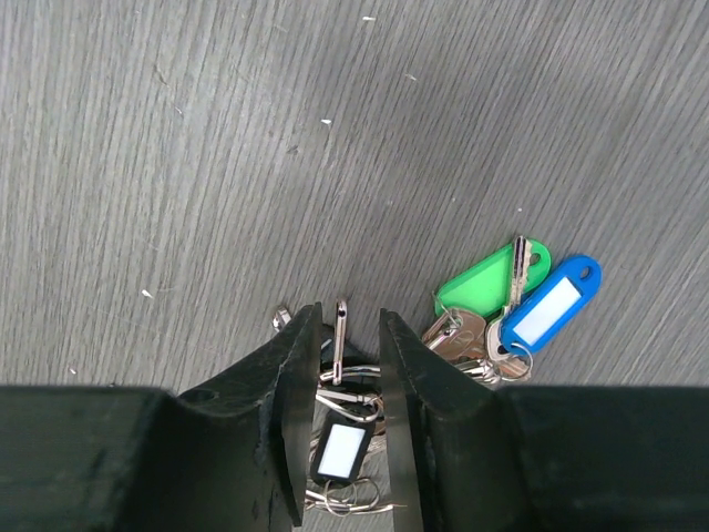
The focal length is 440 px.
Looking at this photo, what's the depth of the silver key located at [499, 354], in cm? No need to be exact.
18 cm
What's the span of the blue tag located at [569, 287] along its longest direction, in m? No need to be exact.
0.05 m
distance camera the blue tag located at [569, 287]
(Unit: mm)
168 mm
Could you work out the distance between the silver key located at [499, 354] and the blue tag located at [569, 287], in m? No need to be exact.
0.04 m
